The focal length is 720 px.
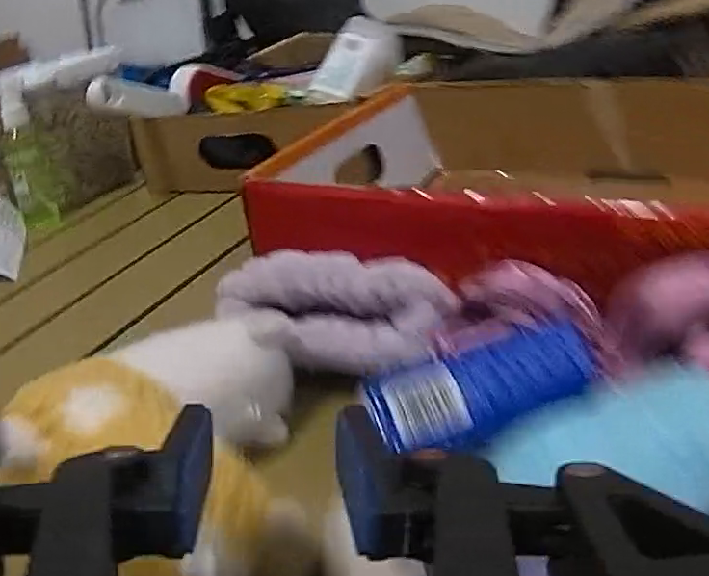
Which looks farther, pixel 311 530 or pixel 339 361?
pixel 339 361

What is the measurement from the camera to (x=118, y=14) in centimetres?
123.3

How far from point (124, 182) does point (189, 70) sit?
0.403ft

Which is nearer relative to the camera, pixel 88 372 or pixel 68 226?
pixel 88 372

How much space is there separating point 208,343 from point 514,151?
12.33 inches

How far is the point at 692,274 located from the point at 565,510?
16.6 centimetres

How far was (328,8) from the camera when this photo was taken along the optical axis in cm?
85.4

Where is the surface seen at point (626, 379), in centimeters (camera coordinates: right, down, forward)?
(9.3, 3.2, 23.1)

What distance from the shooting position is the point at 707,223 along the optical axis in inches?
9.54

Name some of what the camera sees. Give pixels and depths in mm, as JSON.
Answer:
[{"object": "plush", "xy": [100, 416], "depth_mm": 202}, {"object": "lilac roll", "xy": [331, 310], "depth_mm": 278}, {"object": "blue labelled roll", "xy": [495, 382], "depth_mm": 205}]

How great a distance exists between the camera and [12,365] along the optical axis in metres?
0.343

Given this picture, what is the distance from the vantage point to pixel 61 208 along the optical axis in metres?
0.563

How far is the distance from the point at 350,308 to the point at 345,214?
0.181ft

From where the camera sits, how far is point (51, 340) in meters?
0.364

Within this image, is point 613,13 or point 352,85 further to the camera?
point 613,13

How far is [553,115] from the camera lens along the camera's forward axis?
468 mm

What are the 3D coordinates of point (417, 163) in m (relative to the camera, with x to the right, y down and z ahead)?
(0.045, -0.087, 0.496)

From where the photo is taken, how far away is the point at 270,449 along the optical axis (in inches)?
10.35
